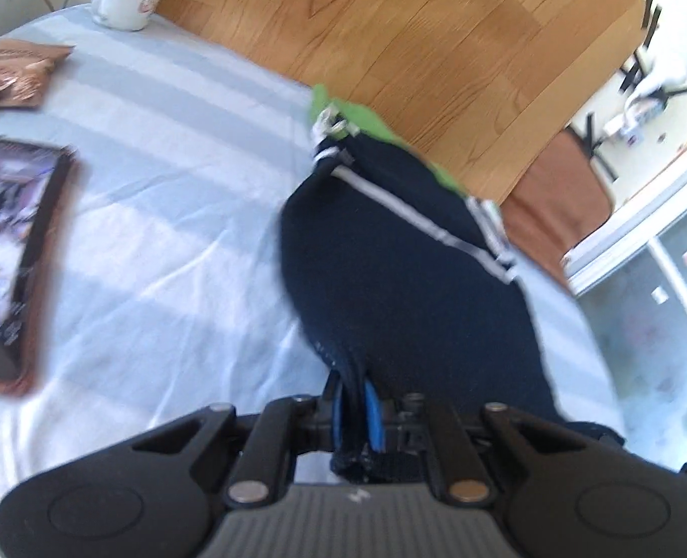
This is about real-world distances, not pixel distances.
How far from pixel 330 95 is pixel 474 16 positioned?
264 millimetres

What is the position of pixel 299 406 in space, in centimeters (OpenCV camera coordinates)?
(-1.2, 3.5, 9.9)

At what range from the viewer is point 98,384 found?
0.14m

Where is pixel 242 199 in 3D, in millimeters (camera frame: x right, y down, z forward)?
(-76, -60, 272)

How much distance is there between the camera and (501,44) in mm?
477

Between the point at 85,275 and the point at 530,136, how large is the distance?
0.69 meters

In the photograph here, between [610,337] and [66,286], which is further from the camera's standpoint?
[610,337]

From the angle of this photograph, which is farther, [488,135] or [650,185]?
[650,185]

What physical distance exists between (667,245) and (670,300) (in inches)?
5.41

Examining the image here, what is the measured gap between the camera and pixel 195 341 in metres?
0.18

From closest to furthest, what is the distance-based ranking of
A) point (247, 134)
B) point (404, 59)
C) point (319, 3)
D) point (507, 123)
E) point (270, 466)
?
1. point (270, 466)
2. point (247, 134)
3. point (319, 3)
4. point (404, 59)
5. point (507, 123)

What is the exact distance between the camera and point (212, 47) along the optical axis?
0.43 metres

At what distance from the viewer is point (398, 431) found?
0.317ft

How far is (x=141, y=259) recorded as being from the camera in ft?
0.62

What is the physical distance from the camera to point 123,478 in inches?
2.17

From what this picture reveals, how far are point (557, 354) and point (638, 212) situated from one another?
54.4 cm

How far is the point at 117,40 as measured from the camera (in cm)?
30.3
